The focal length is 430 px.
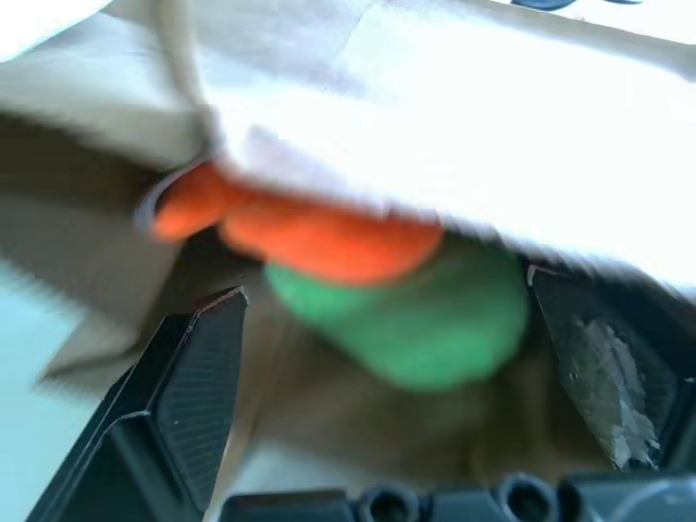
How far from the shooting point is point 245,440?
0.135 metres

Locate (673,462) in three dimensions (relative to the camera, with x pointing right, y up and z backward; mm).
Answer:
(46, -28, -59)

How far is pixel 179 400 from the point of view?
0.067 m

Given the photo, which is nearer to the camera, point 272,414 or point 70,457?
point 70,457

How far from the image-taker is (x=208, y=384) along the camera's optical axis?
78 millimetres

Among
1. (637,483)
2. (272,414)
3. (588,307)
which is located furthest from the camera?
(272,414)

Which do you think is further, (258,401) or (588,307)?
(258,401)

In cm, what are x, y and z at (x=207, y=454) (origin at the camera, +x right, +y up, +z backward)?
(-2.3, -3.4, -7.4)

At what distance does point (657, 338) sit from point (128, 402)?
7.9 cm

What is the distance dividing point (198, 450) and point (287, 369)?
0.078m

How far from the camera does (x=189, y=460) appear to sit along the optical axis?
69mm

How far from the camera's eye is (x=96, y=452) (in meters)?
0.056

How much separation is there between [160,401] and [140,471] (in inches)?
0.40

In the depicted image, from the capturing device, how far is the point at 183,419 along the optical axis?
6.8 cm

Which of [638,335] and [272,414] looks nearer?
[638,335]

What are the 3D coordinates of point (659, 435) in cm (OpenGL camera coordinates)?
(4.6, -2.5, -6.1)

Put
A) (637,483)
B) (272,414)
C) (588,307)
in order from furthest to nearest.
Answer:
(272,414), (588,307), (637,483)

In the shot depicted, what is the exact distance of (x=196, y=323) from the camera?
0.255 ft

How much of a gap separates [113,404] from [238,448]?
80 millimetres

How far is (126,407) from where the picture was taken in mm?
61

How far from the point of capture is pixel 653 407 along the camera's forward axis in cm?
6.2
